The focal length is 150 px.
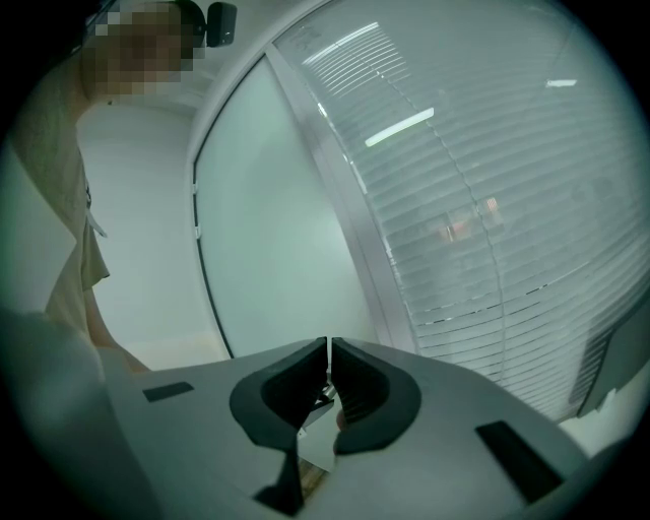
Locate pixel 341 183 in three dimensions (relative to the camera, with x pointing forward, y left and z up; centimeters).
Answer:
(27.6, -2.6, 15.0)

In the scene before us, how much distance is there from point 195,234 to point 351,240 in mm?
946

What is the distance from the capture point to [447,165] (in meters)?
0.185

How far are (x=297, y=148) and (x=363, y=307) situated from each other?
408 mm

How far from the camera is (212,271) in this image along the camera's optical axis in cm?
71.8

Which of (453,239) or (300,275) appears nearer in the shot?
(453,239)

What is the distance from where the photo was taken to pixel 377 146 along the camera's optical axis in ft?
0.778

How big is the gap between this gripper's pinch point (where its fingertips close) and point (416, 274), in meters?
0.203

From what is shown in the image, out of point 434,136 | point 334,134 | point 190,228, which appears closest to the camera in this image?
point 434,136

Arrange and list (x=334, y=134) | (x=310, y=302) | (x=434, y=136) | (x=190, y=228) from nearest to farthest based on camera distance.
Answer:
(x=434, y=136) < (x=334, y=134) < (x=310, y=302) < (x=190, y=228)

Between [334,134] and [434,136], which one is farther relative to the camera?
[334,134]

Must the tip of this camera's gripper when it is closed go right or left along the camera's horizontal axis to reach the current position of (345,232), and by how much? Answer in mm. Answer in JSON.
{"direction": "right", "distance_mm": 40}

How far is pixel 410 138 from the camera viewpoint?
0.673 ft

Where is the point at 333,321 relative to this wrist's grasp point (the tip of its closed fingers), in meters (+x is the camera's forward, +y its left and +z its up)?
(0.235, -0.020, -0.086)

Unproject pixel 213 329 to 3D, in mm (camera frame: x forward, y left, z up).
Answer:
(678, 618, -369)

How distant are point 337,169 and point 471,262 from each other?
0.289m

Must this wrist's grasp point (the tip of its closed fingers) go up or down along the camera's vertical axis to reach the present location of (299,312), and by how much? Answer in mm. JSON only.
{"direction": "down", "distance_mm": 84}

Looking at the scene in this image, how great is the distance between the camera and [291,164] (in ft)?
1.147

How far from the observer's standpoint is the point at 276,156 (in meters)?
0.376

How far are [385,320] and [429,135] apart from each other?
338mm

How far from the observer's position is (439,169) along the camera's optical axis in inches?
7.60

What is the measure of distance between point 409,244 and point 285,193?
12.43 inches

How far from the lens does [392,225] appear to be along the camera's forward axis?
24.6 centimetres

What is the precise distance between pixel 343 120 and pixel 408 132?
0.463 ft

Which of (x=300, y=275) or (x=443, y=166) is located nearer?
(x=443, y=166)

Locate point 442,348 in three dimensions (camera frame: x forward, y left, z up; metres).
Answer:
(0.219, -0.207, -0.159)

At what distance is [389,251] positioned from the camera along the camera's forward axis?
0.822 ft
